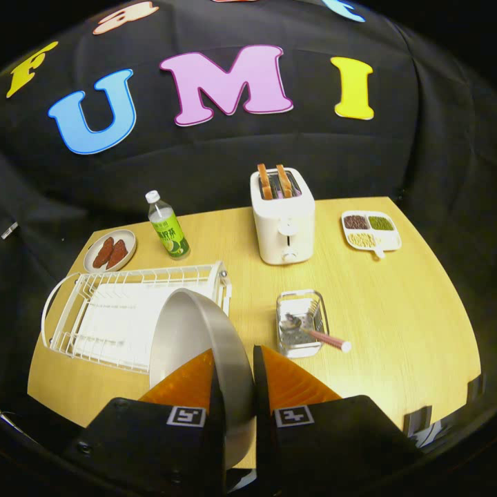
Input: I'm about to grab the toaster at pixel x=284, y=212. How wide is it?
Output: 11.2 centimetres
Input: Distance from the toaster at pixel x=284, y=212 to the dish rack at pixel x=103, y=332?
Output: 47.9 centimetres
